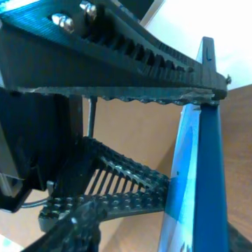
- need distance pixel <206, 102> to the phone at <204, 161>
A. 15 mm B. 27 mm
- B
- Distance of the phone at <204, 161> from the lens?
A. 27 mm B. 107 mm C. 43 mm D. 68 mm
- D
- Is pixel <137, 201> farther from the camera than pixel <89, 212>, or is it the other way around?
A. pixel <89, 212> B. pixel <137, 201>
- B
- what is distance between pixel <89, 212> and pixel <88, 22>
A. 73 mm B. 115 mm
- A
